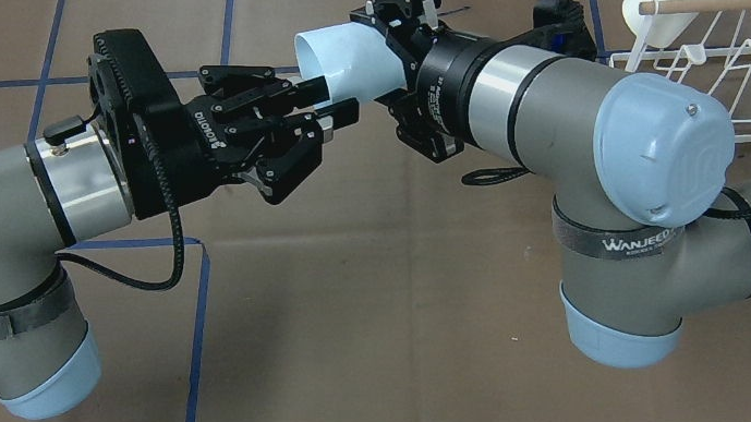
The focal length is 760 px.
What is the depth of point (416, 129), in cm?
64.1
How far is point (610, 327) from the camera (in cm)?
48.4
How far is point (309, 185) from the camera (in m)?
0.92
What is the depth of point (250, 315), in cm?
85.8
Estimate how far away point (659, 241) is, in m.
0.45
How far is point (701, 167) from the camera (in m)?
0.41
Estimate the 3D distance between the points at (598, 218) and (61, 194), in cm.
33.8
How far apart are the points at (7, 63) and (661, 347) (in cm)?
93.2
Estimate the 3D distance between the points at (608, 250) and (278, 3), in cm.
73.4
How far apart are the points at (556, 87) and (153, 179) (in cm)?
27.2
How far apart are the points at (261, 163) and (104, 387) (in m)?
0.42
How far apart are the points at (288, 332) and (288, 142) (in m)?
0.32
